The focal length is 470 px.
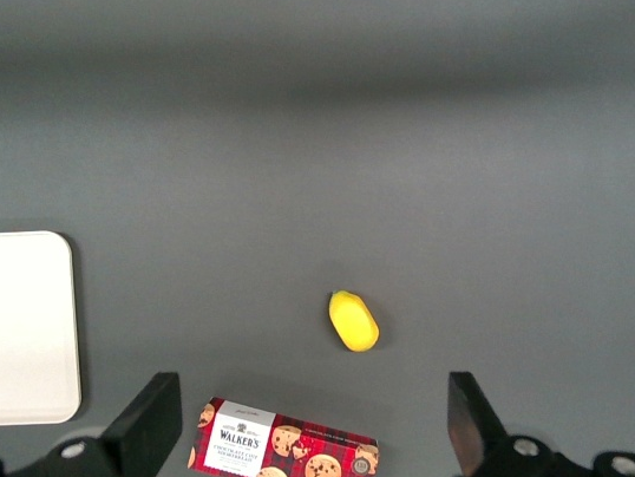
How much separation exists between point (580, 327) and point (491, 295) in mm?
117

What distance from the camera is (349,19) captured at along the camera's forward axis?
0.586 metres

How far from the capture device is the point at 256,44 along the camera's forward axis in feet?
1.970

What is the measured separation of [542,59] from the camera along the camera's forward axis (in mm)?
565

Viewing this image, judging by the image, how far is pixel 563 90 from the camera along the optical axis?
1.855 feet

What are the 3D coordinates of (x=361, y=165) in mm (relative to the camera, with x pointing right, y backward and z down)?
(57, -597, -93)

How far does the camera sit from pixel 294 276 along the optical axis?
0.615 m

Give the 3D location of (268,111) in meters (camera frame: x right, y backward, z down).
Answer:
(-0.063, -0.604, -0.165)

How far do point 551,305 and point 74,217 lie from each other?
24.83 inches

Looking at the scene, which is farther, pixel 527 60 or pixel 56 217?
pixel 56 217

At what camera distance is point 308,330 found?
618mm

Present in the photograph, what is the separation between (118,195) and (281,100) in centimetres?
24.9

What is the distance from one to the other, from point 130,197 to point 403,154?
0.362 m

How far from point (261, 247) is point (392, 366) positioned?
0.753 ft

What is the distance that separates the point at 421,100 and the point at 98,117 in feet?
1.387

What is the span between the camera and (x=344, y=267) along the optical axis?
60.7 centimetres

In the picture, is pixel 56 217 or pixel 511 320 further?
pixel 56 217

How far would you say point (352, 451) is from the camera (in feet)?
1.873

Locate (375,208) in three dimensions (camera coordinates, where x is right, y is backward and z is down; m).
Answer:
(0.075, -0.599, -0.039)

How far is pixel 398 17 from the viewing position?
58.0 cm
